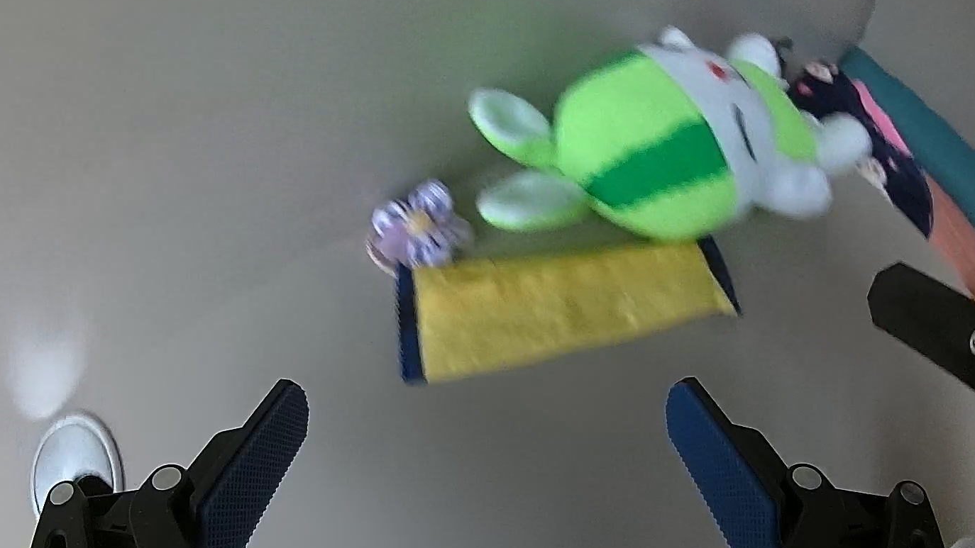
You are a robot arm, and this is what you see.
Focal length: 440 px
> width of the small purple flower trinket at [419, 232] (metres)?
0.041 m.
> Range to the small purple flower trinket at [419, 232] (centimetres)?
18.3 cm.
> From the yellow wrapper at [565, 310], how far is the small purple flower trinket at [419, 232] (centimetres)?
6.8 cm.
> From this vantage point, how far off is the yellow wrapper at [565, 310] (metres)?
0.168 m.
